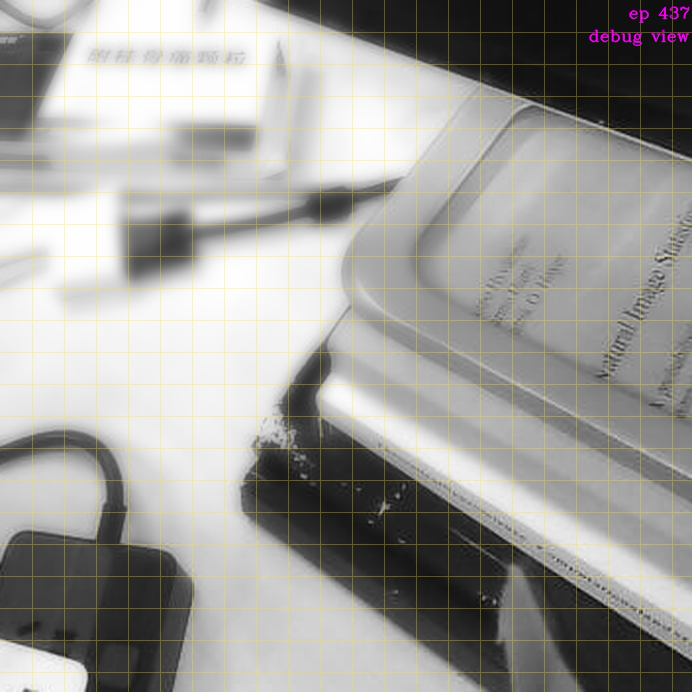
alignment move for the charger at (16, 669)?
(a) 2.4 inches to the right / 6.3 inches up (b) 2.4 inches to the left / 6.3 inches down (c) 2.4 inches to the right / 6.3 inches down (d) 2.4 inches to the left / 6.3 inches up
b
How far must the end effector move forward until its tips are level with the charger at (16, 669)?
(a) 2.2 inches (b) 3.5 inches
b
